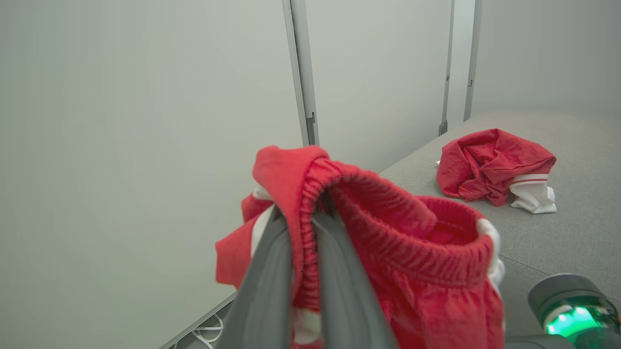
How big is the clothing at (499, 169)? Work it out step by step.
Actual span ≈ 13.0 cm
Endpoints: (494, 204), (506, 132)
Span in pixels = √((506 − 494)² + (204 − 132)²) = 73 px
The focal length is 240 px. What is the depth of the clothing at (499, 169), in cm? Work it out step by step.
Distance = focal length × actual span ÷ span in pixels = 240 × 13.0 ÷ 73 = 42.7 cm
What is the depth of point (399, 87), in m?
1.054
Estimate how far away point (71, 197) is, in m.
0.396
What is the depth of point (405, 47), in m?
1.013
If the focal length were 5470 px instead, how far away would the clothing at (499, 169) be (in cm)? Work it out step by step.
Distance = focal length × actual span ÷ span in pixels = 5470 × 13.0 ÷ 73 = 974.1 cm
